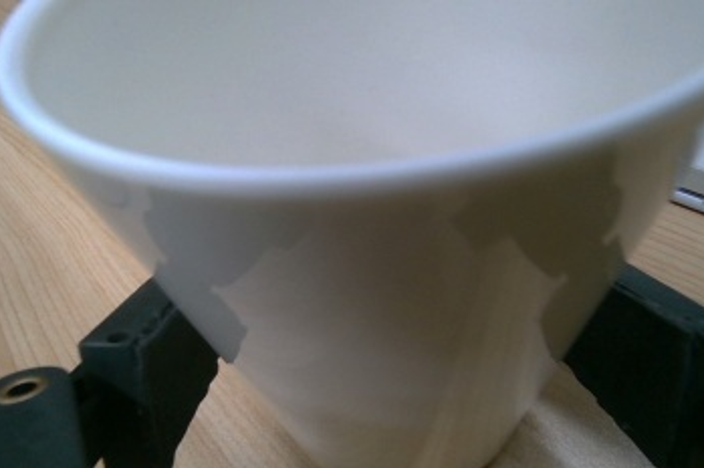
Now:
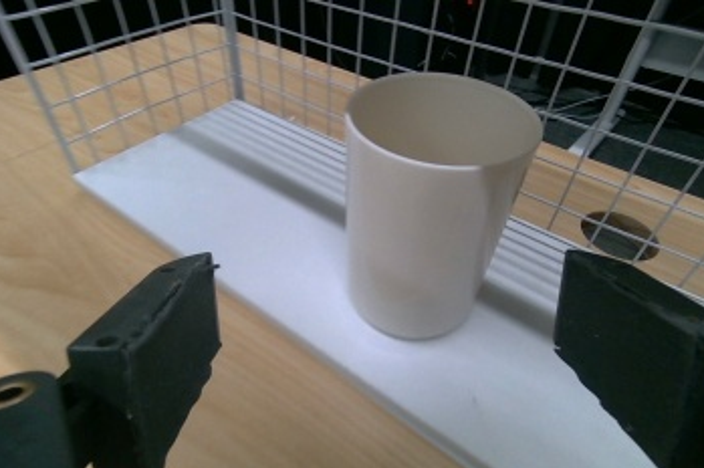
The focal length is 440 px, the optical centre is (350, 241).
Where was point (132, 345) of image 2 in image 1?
on the gripper
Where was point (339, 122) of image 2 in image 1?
out of view
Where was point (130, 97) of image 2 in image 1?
out of view
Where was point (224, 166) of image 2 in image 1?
out of view
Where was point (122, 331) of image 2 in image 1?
on the gripper
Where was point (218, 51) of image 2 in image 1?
out of view
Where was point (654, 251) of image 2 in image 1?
out of view
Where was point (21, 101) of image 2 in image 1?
out of view
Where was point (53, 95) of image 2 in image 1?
out of view
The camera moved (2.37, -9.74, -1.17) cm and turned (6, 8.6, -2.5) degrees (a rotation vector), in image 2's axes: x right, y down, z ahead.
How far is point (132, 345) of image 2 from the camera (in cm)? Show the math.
In image 1: it moves with the camera, so can't triangulate
Depth by eye ≈ 6.1 cm
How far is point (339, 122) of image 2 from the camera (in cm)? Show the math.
In image 1: out of view, so can't triangulate
Depth by eye ≈ 38.3 cm
